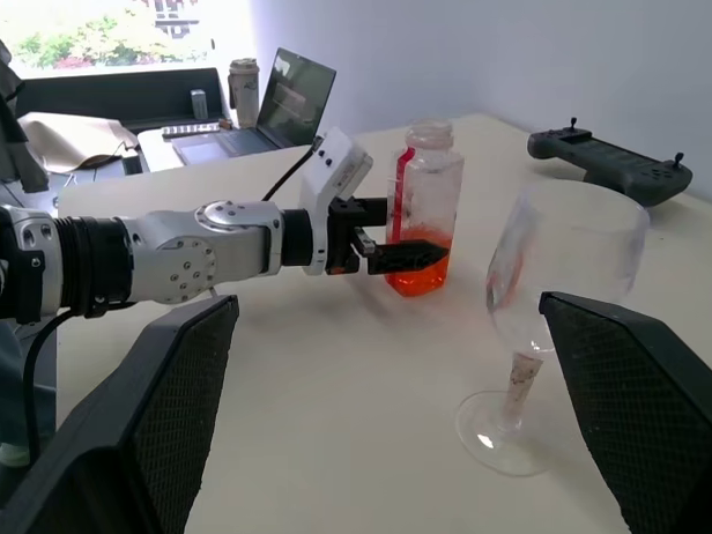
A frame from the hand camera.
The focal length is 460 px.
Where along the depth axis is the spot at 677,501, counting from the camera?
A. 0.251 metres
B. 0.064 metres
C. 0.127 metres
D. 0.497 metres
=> B.
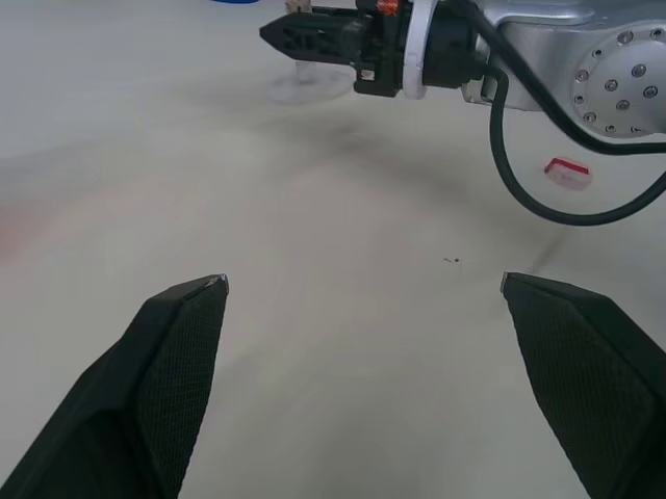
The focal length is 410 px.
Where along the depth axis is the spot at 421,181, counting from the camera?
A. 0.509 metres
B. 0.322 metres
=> B.
